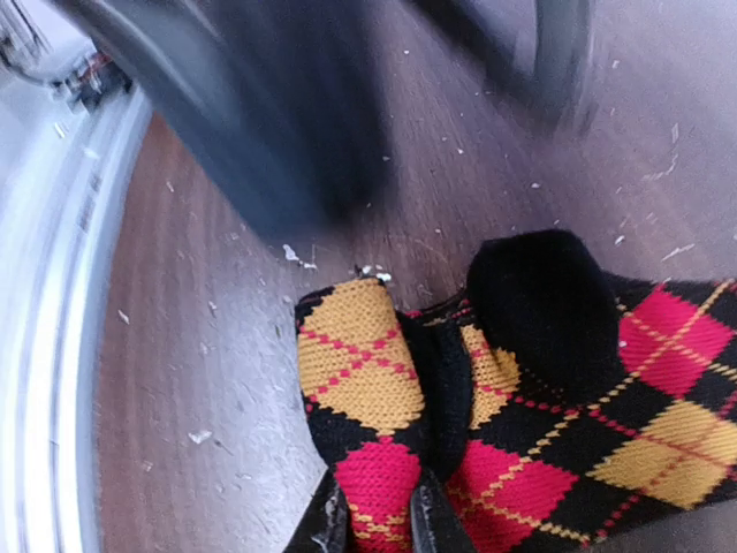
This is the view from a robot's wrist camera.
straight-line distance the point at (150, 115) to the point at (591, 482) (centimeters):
28.4
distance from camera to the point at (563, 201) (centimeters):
13.8
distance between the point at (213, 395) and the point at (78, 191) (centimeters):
16.8
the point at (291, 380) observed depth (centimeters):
12.1
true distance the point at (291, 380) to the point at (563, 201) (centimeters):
11.9
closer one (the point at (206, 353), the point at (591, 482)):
point at (591, 482)
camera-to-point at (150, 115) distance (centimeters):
20.7
